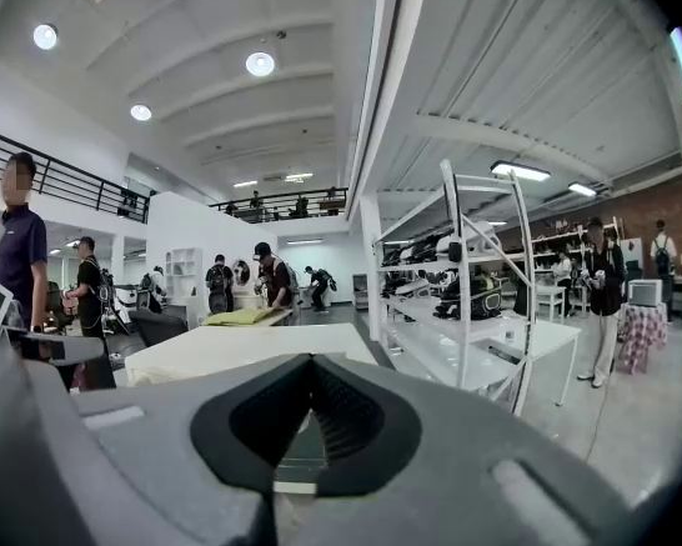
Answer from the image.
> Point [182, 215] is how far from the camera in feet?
11.4
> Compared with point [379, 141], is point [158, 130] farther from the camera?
Yes
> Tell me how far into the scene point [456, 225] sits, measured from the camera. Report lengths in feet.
3.0
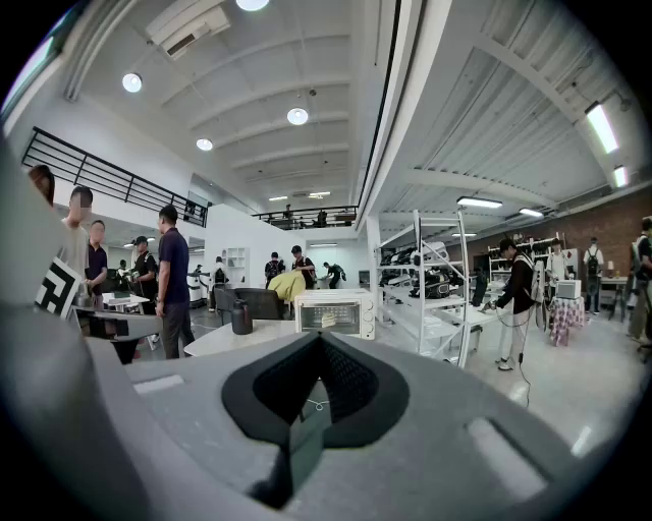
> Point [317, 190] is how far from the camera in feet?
26.5
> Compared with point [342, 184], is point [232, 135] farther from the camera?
No
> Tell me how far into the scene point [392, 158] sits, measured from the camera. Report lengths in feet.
5.0
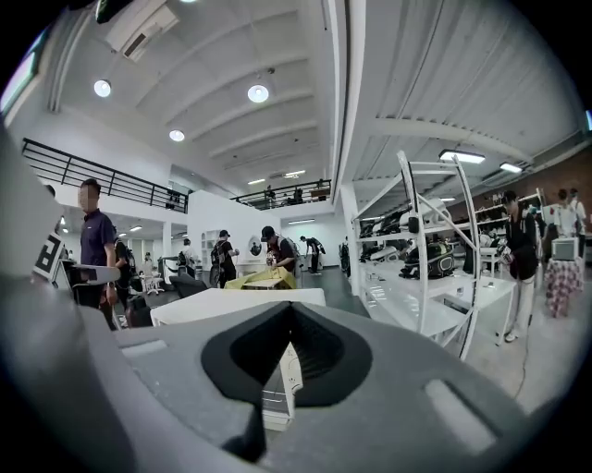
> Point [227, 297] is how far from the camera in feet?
1.2
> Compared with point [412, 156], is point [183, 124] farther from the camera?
Yes
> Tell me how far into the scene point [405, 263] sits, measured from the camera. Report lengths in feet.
3.5
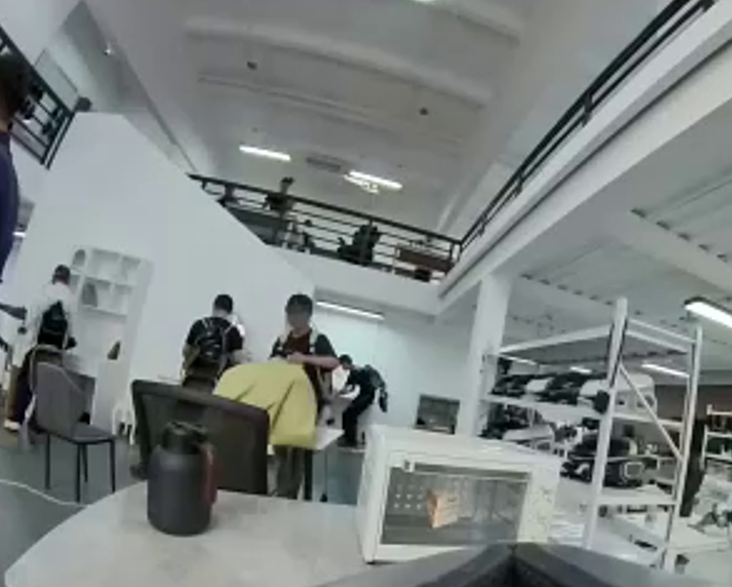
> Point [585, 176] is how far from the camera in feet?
6.5
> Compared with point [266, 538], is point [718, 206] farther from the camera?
Yes
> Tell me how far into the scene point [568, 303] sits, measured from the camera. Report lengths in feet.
13.5
